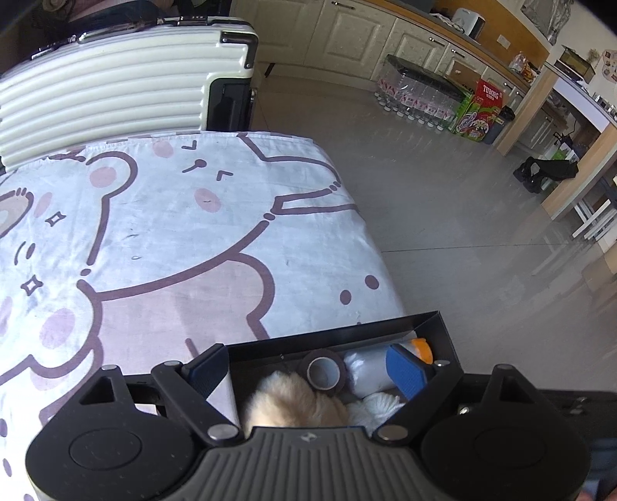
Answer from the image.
The scene depth at the point at (291, 386) is 7.0 inches.
Measured from the camera, the point at (217, 290) is 9.5 inches away.
Comparing the point at (363, 242) and the point at (425, 170), the smaller distance from the camera belongs to the point at (363, 242).
The estimated depth of the point at (139, 87) from the camera is 9.7 inches.
From the viewpoint of this photo, the point at (274, 161) is 13.3 inches away.
The distance of the point at (291, 386) from the point at (274, 161) is about 10.9 inches.
